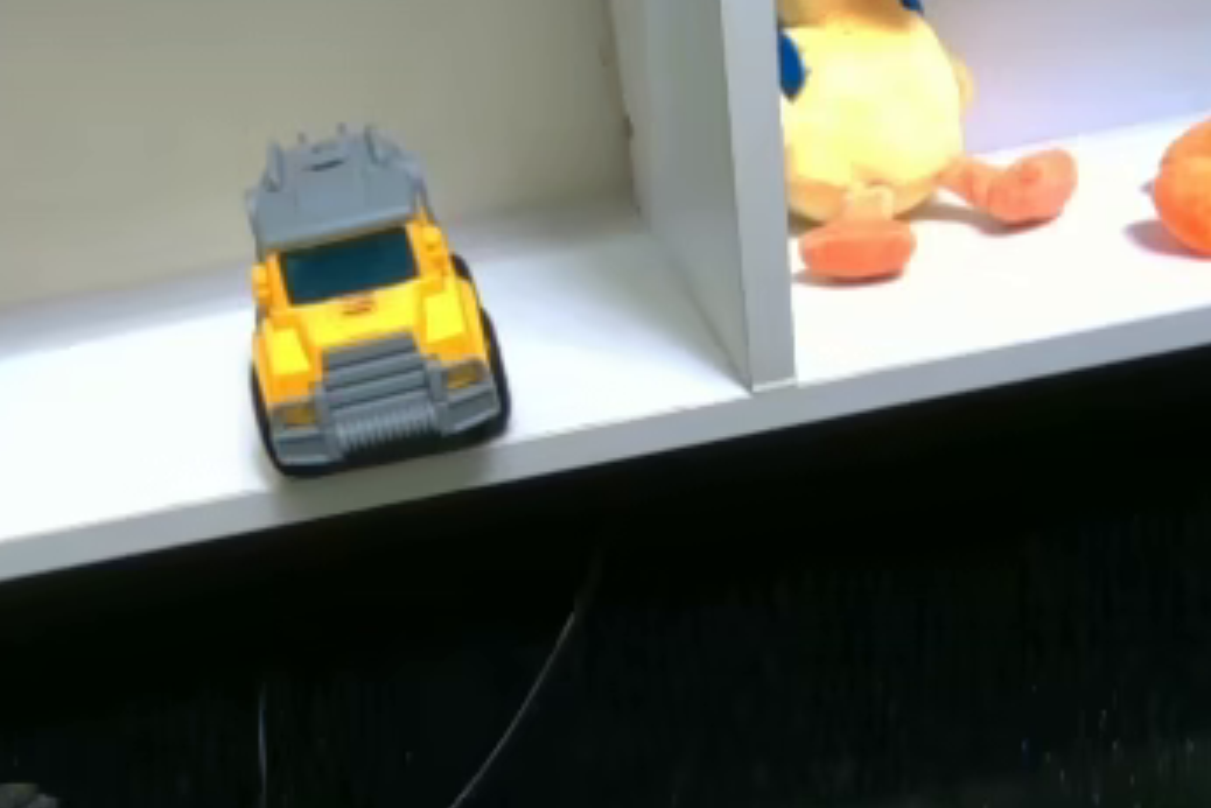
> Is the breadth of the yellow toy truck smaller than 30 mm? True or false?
false
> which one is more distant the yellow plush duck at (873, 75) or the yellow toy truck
the yellow plush duck
